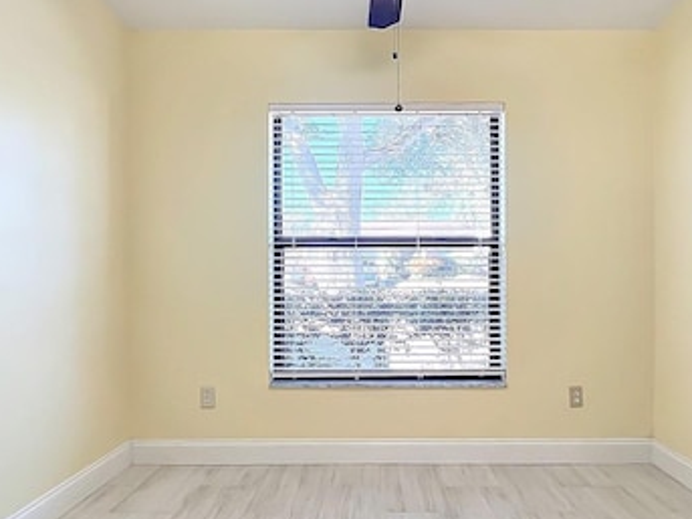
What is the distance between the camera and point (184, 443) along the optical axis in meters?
3.29

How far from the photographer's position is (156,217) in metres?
3.35

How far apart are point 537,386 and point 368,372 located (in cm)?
94

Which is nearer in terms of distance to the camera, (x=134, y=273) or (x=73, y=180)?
(x=73, y=180)

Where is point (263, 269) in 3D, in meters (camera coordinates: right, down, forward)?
(-0.45, 0.06, 3.31)

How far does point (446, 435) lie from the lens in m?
3.22

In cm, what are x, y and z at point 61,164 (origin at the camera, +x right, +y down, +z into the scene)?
(-125, -42, 272)

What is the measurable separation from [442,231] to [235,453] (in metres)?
1.67

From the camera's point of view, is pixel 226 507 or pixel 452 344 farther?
pixel 452 344

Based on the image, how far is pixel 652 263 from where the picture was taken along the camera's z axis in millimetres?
3190

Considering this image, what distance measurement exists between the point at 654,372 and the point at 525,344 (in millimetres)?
725

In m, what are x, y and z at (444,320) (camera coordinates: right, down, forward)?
(0.56, 0.34, 3.30)

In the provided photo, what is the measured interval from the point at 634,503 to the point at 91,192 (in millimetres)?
2937

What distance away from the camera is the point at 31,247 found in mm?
2475

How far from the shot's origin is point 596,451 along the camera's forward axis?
3.15 m

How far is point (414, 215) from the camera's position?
3.32 meters

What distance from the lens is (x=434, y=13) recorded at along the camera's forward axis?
3118 mm

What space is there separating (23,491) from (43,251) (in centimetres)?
95

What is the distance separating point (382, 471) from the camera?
3.09 m

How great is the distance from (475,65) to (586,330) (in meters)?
1.59

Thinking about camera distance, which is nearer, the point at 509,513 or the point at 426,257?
the point at 509,513
